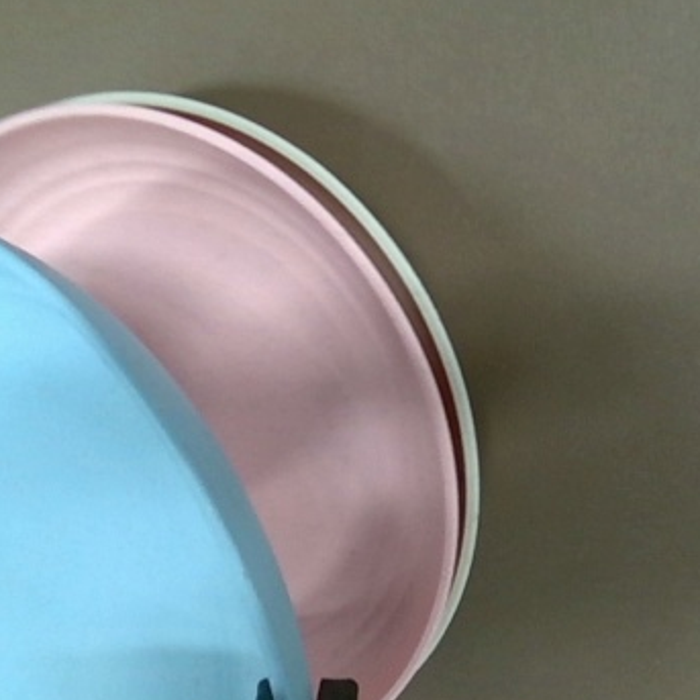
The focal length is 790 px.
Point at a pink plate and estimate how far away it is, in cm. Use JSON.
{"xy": [315, 413], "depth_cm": 22.7}
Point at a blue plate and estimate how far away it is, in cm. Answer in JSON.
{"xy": [9, 535], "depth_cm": 21.5}
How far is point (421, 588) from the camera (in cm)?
22.0
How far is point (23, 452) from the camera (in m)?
0.203
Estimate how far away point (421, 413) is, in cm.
21.2
